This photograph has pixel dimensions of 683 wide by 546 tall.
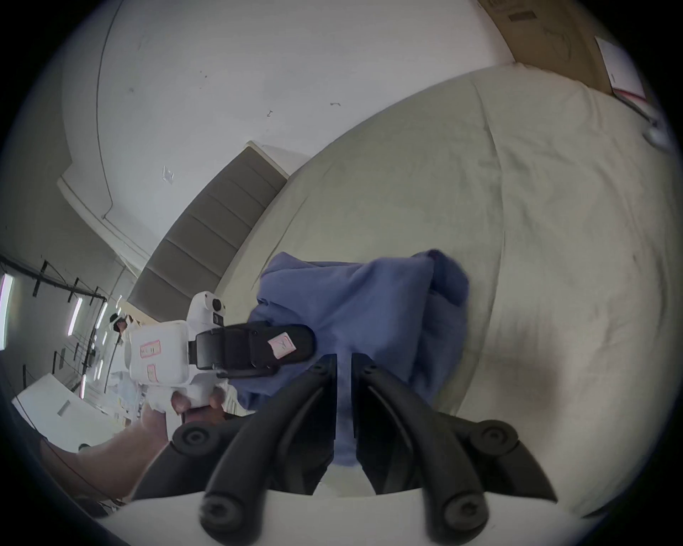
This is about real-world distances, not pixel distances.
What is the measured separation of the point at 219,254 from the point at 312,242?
2.397ft

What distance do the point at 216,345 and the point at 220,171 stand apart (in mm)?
1127

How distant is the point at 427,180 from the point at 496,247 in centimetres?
15.2

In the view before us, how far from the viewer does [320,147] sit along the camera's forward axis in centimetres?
104.5

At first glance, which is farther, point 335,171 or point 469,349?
point 335,171

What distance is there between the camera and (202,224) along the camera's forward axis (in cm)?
81.2

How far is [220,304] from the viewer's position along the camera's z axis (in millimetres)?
210

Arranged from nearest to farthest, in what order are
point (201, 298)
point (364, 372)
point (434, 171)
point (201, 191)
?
point (364, 372) → point (201, 298) → point (434, 171) → point (201, 191)

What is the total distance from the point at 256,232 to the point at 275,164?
0.670m

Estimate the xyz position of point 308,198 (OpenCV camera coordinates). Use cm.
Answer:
(-9.6, -22.0, 56.1)

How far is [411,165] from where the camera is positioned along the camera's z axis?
29.3 cm

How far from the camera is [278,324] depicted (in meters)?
0.182

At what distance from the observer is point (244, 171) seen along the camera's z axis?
3.307 feet

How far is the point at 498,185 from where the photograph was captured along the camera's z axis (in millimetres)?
161

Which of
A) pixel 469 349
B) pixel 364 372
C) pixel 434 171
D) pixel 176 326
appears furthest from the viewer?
pixel 434 171

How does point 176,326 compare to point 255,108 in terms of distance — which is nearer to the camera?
point 176,326

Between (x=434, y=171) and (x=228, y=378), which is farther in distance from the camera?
(x=434, y=171)

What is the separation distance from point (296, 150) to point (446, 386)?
1.339m

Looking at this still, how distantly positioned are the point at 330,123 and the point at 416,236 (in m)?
1.047

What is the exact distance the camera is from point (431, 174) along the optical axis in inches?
9.71

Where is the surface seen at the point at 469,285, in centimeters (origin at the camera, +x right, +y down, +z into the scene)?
(10.1, 0.9, 13.8)

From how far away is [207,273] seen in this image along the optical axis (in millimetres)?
813

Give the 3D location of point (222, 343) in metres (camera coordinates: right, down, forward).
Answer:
(-0.104, 0.061, 0.151)
